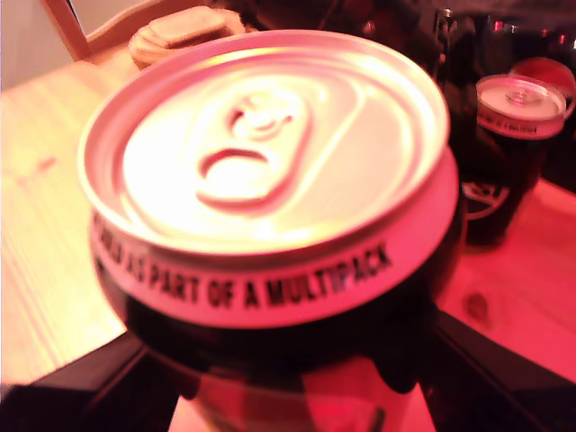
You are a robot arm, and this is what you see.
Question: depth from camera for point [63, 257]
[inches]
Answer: Roughly 14.7 inches.

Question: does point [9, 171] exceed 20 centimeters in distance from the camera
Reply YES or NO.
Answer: YES.

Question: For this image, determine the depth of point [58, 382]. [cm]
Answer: Roughly 7.8 centimeters.

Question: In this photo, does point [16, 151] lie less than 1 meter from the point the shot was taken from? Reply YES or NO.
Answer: YES.

